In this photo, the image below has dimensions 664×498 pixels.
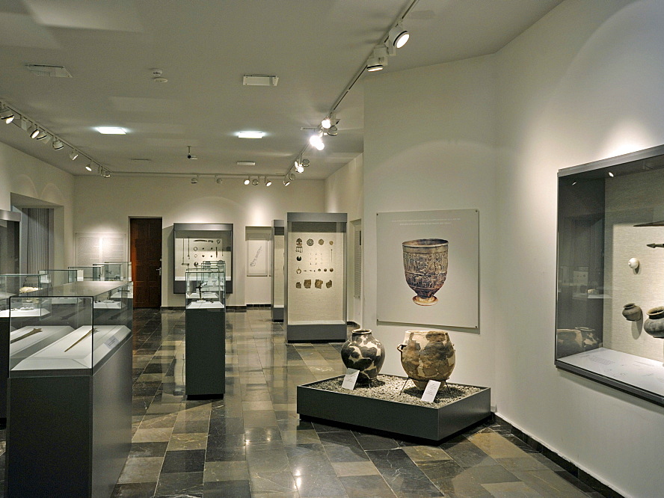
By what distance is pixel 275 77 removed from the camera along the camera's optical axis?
23.1 ft

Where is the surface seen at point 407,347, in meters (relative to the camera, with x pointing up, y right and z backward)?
(-0.92, 0.71, -5.62)

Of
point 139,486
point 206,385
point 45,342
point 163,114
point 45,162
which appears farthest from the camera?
point 45,162

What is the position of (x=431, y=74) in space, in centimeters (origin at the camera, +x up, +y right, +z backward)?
(187, 106, -641)

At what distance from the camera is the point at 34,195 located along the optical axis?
1332cm

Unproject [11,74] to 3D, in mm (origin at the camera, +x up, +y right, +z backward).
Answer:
(2003, -3675, -6904)

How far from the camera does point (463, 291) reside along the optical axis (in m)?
6.23

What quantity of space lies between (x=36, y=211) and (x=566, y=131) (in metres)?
14.9

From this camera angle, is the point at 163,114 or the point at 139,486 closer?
the point at 139,486

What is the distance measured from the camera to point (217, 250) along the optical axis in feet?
56.9

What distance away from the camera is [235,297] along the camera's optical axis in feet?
57.9

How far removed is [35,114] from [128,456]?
20.8ft

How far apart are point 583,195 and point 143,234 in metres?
14.8

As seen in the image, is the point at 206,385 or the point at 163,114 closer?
the point at 206,385

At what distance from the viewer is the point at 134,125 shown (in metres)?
9.99

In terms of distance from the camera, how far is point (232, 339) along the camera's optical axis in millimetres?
11520

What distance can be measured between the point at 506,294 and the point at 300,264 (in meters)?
6.05

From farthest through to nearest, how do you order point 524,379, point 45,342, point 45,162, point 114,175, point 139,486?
1. point 114,175
2. point 45,162
3. point 524,379
4. point 139,486
5. point 45,342

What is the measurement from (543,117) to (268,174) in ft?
38.6

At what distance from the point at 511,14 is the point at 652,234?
233 cm

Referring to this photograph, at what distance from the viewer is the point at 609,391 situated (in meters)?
4.14

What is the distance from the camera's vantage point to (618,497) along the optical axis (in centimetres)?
397

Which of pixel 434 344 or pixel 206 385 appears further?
pixel 206 385
